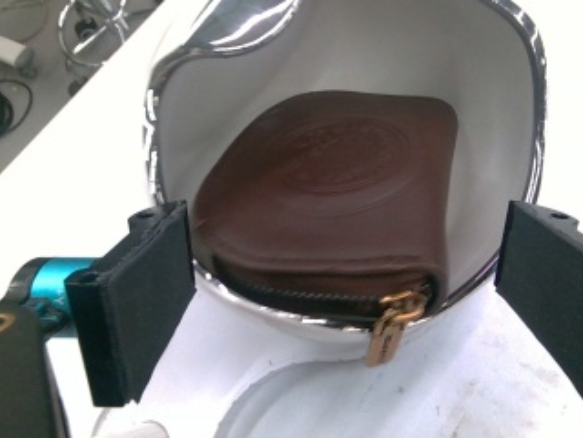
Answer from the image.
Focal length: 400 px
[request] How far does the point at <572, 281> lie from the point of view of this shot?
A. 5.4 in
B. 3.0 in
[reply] B. 3.0 in
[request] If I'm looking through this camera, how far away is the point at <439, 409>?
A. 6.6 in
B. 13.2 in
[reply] A. 6.6 in
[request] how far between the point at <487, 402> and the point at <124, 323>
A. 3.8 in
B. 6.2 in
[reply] B. 6.2 in
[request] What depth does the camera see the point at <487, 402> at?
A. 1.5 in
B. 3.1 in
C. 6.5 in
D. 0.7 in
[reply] C. 6.5 in
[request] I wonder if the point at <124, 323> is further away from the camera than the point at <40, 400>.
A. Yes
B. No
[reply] A. Yes
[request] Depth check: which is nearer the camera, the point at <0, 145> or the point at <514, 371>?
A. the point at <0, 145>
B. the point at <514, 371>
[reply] B. the point at <514, 371>
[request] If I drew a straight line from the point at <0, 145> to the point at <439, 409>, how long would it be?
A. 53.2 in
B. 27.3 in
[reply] A. 53.2 in
